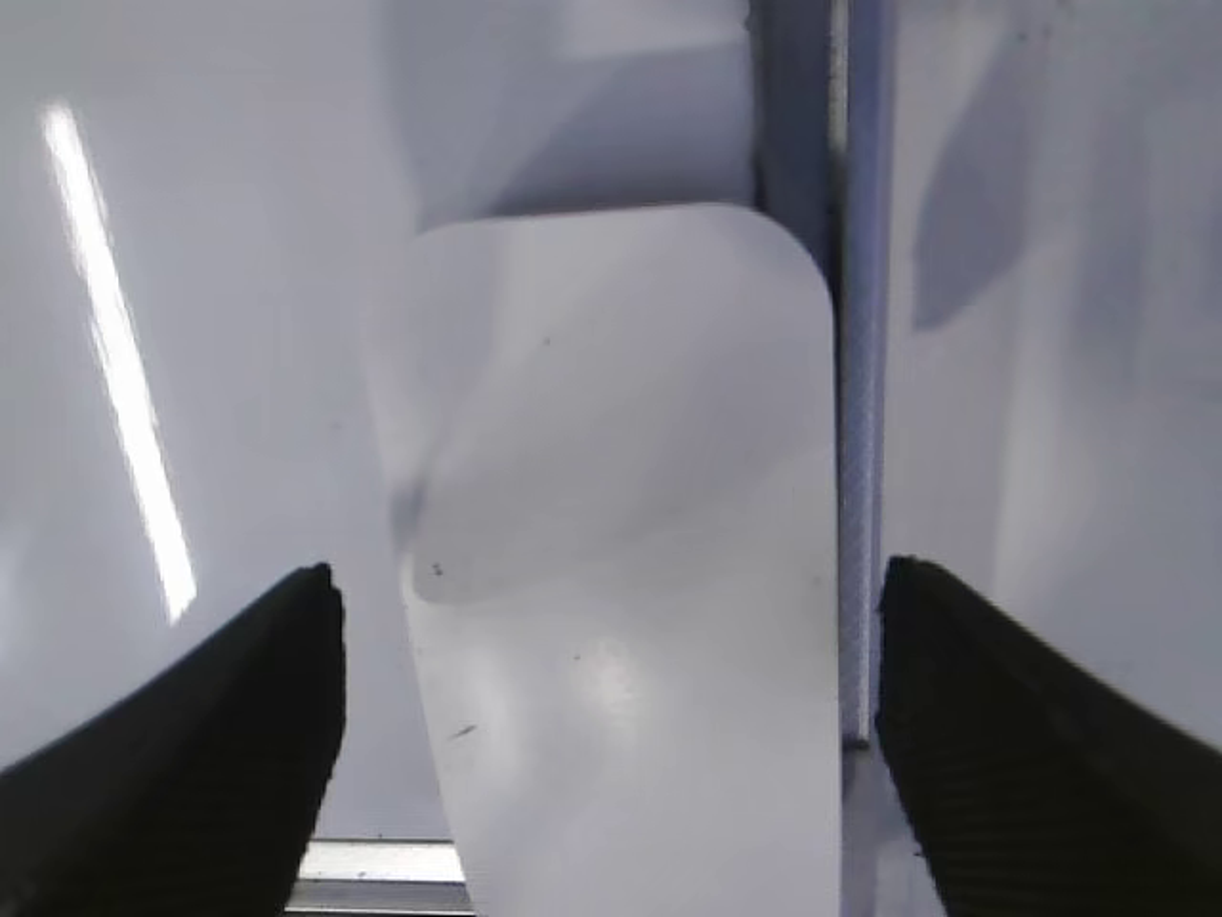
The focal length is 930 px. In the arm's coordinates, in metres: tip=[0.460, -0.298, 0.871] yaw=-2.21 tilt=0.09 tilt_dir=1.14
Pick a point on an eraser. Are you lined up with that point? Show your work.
Eraser: pixel (619, 554)
Spot straight below the gripper: (611, 574)
Error right in the picture ≈ 0.001 m
Error up in the picture ≈ 0.003 m
Picture right, in the arm's axes = (cos(yaw), sin(yaw)) = (cos(-2.21), sin(-2.21)) = (-0.597, -0.803)
Picture up, in the arm's axes = (-sin(yaw), cos(yaw)) = (0.803, -0.597)
Move = error right * picture right + error up * picture up = 0.001 * (-0.597, -0.803) + 0.003 * (0.803, -0.597) = (0.002, -0.003) m
New position = tip + move = (0.460, -0.298) + (0.002, -0.003) = (0.462, -0.301) m
Length of the move = sqrt(0.002^2 + (-0.003)^2) = 0.004 m
Lined up (within 0.02 m)? 0.004 < 0.02, so yes
